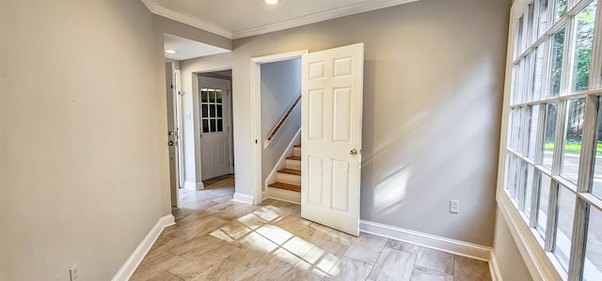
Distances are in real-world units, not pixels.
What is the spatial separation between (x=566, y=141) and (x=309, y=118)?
2201 millimetres

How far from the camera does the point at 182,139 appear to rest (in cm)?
454

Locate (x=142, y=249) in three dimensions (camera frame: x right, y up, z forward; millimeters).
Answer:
(-1371, -944, 2361)

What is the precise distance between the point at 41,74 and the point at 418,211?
2.85 meters

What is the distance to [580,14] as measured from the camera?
1044mm

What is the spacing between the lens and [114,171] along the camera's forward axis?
1.95 meters

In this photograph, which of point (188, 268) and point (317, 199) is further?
point (317, 199)

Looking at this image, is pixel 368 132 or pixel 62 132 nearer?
pixel 62 132

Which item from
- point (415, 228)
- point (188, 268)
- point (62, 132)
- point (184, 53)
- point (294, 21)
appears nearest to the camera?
point (62, 132)

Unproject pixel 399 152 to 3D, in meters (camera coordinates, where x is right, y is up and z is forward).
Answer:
(0.95, -0.12, 2.64)

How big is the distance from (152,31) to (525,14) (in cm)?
310

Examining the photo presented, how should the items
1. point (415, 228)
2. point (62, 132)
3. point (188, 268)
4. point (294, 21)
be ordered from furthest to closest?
point (294, 21)
point (415, 228)
point (188, 268)
point (62, 132)

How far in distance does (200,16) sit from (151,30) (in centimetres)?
57

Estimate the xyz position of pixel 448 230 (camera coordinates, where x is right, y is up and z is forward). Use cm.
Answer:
(134, -82, 248)

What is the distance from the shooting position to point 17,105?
1132 millimetres

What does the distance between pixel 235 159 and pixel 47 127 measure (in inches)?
102

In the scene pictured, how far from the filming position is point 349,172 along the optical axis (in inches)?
110

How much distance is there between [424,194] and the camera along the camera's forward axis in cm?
255

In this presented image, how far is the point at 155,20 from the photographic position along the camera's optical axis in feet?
9.03

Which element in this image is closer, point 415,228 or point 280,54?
point 415,228

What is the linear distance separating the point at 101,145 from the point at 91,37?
68 cm

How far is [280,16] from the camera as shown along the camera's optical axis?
301cm

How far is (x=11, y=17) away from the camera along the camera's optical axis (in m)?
1.11
